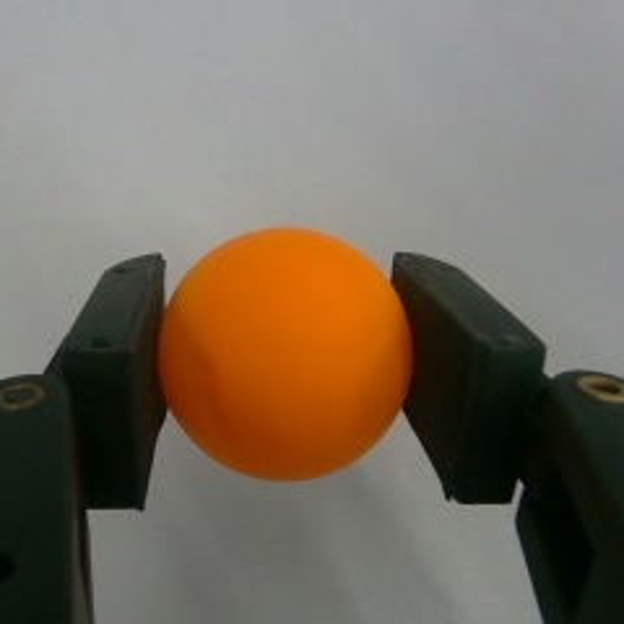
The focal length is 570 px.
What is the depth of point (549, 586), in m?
0.07
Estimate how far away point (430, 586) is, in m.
0.14
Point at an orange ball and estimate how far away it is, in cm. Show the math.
Location: (282, 334)
Edge pixels: (159, 354), (412, 354)
Size in the image = 412 - 159 = 253 px
Actual size ≈ 4.1 cm
Depth = focal length * actual size / size in the image = 570 * 4.1 / 253 = 9.2 cm
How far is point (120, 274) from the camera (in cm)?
10.2
